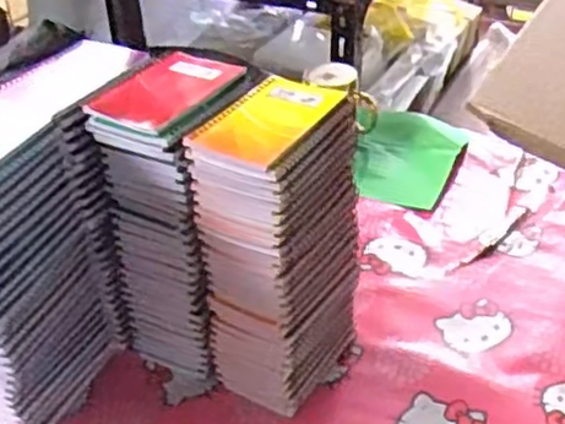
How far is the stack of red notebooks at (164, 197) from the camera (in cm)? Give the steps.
Edges: (183, 51), (145, 360)
True size: about 30.7 cm
Size in the image = sqrt((183 - 145)^2 + (360 - 51)^2) = 311 px
Focal length: about 800 px
Depth = focal length * true size / size in the image = 800 * 30.7 / 311 = 79.0 cm
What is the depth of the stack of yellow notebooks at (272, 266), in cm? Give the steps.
Edges: (274, 75), (279, 414)
True size: about 32.1 cm
Size in the image = sqrt((279 - 274)^2 + (414 - 75)^2) = 339 px
Depth = focal length * true size / size in the image = 800 * 32.1 / 339 = 75.8 cm
